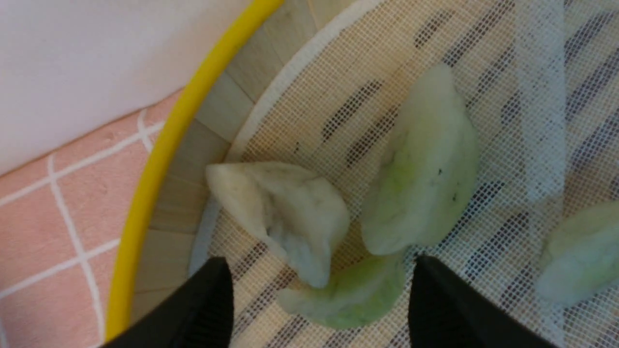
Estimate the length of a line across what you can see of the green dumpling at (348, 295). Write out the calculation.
Real size ~ 1.8 cm
Edges: (339, 271), (360, 326)
Apparent size = sqrt((360 - 339)**2 + (326 - 271)**2) = 59 px
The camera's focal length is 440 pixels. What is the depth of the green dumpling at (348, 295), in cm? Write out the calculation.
Depth = focal length * real size / apparent size = 440 * 1.8 / 59 = 13.4 cm
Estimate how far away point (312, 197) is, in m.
0.137
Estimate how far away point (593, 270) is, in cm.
12.5
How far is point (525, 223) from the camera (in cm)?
13.7
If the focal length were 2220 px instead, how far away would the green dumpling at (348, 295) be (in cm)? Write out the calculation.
Depth = focal length * real size / apparent size = 2220 * 1.8 / 59 = 67.7 cm
